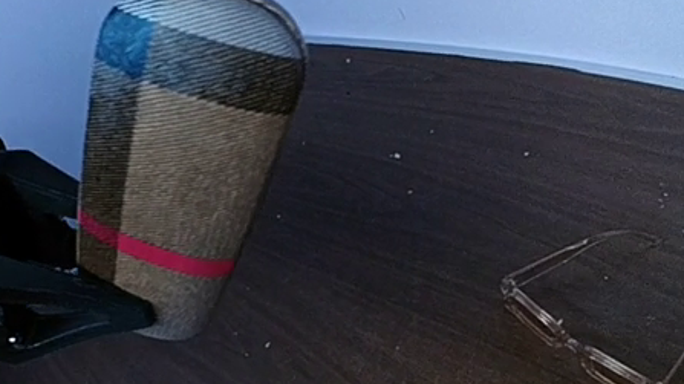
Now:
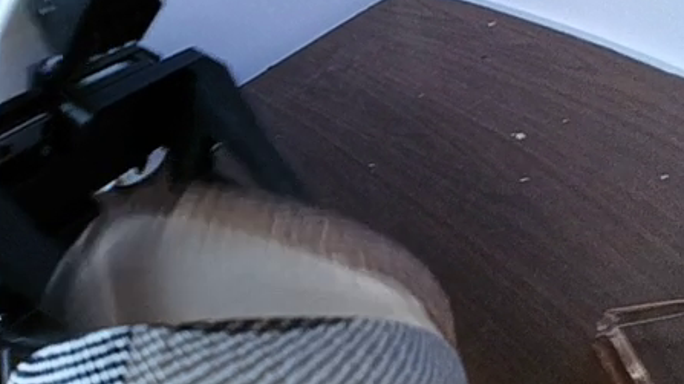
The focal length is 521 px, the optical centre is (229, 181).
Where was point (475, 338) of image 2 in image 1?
[408, 332]
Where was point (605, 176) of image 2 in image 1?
[477, 169]
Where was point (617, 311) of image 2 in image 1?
[514, 275]
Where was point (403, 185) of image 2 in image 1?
[310, 226]
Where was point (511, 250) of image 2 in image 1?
[416, 253]
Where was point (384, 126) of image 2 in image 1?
[279, 178]
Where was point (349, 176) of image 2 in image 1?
[262, 231]
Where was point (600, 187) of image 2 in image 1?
[475, 179]
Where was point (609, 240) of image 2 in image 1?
[494, 220]
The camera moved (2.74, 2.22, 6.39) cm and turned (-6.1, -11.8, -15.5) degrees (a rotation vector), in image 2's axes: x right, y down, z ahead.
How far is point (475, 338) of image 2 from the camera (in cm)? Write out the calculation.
Same point in image 1: (408, 332)
Lens distortion: too large to triangulate
Depth by eye ~ 30.6 cm
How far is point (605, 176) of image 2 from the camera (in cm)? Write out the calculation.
Same point in image 1: (477, 169)
Lens distortion: too large to triangulate
Depth by eye ~ 33.9 cm
